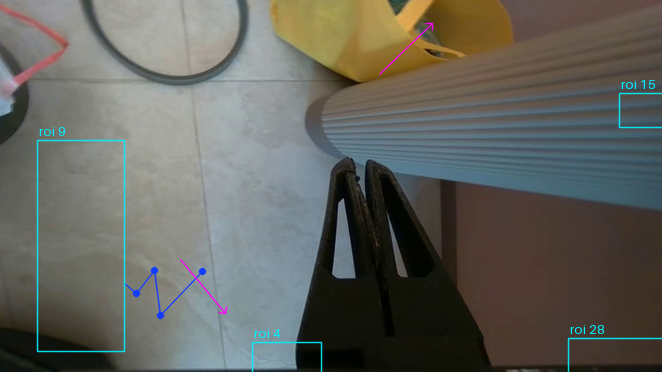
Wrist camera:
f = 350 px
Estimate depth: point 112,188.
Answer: 58.9 cm
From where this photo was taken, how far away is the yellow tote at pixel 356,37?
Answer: 51.8 cm
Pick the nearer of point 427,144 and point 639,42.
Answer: point 639,42
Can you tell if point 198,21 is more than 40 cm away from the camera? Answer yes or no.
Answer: yes
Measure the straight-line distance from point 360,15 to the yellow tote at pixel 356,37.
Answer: 5.2 cm
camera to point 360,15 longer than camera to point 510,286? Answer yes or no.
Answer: no
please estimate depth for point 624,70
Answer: 20.7 cm
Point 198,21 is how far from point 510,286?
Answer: 81.6 cm
